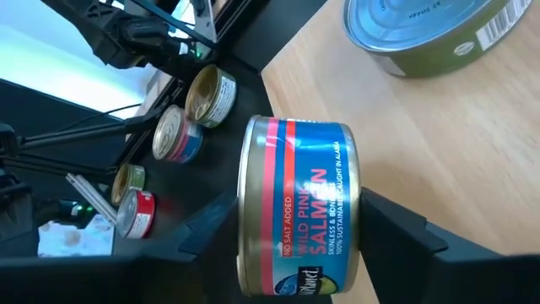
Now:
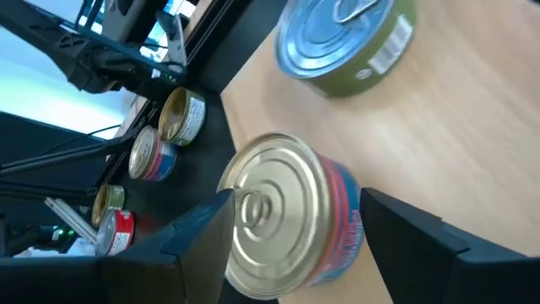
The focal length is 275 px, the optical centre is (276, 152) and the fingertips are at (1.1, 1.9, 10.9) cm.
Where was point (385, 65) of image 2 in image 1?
[492, 38]
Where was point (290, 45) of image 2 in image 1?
[364, 11]
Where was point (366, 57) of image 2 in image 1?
[474, 28]
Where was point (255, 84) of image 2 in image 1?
[306, 60]
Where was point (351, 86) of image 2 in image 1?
[442, 64]
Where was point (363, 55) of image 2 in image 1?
[471, 24]
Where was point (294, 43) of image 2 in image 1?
[368, 9]
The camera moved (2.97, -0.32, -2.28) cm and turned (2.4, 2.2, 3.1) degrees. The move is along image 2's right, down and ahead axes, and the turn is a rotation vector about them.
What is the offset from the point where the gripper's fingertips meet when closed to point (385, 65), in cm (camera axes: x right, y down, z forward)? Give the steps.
Match in image 1: (492, 38)
Lens distortion: small
With the camera's turn undone = (492, 38) rotated by (-2.4, -2.2, -3.1) degrees = (466, 44)
Disparity in x = 466 − 385 = 81 px
Pixels from centre = 466 − 276 = 190 px
Depth = (focal length × move right − pixels from centre × move ahead) / disparity = (275 × 2.97 − 190 × (-2.28)) / 81 = (816.75 − (-433.2)) / 81 = 1249.95 / 81 = 15.4 cm
Right of the camera = (x − centre x) × depth / focal length = (385 − 276) × 15.4 / 275 = 6.1 cm
Down from the camera = (y − centre y) × depth / focal length = (65 − 152) × 15.4 / 275 = -4.9 cm
From the fingertips = (right, down, depth) − fingertips = (6.1, -4.9, 15.4) − (1.1, 1.9, 10.9) = (5.0, -6.8, 4.5) cm
Would closing now pinch that exact spot? no
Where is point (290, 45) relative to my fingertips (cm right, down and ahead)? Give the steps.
Match in image 1: (364, 11)
Lens distortion: small
With the camera's turn undone = (364, 11) rotated by (-2.4, -2.2, -3.1) degrees = (344, 23)
Disparity in x = 344 − 290 = 54 px
Pixels from centre = 344 − 276 = 68 px
Depth = (focal length × move right − pixels from centre × move ahead) / disparity = (275 × 2.97 − 68 × (-2.28)) / 54 = (816.75 − (-155.04)) / 54 = 971.79 / 54 = 18.0 cm
Right of the camera = (x − centre x) × depth / focal length = (290 − 276) × 18.0 / 275 = 0.9 cm
Down from the camera = (y − centre y) × depth / focal length = (45 − 152) × 18.0 / 275 = -7.0 cm
From the fingertips = (right, down, depth) − fingertips = (0.9, -7.0, 18.0) − (1.1, 1.9, 10.9) = (-0.2, -8.9, 7.1) cm
Would closing now pinch that exact spot? no
